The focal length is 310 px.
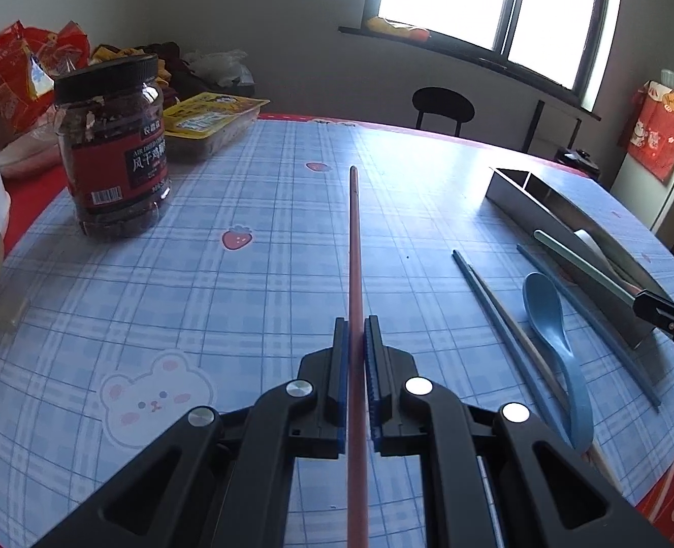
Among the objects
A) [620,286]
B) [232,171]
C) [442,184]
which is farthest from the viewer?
[442,184]

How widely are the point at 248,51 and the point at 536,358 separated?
125.8 centimetres

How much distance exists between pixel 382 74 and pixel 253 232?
1133mm

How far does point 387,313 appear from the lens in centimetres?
20.2

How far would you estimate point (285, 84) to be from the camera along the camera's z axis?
1035mm

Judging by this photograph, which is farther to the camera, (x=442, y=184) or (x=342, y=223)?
(x=442, y=184)

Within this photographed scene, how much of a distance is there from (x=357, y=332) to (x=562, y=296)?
0.234 m

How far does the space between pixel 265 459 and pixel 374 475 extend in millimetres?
97

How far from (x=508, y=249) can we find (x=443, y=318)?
137 millimetres

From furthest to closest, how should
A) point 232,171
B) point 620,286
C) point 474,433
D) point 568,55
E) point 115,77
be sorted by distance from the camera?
point 568,55 > point 232,171 > point 620,286 > point 115,77 > point 474,433

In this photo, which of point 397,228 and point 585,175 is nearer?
point 397,228

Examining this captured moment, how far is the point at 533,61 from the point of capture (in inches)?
44.19

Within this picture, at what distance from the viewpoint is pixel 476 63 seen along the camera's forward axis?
1.026 meters

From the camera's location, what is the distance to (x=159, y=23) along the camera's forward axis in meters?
0.761

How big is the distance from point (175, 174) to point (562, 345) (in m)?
0.393

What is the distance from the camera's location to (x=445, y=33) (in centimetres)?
104.1

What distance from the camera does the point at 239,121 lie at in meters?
0.356

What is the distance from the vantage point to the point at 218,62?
767 millimetres

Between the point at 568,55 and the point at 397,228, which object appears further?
the point at 568,55

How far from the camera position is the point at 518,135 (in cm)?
128.1

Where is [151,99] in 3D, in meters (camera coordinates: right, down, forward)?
(-0.145, -0.129, 0.181)

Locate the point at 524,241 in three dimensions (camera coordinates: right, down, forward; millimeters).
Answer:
(206, -33, 298)

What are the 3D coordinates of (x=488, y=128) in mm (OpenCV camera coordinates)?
(718, -684, 1247)
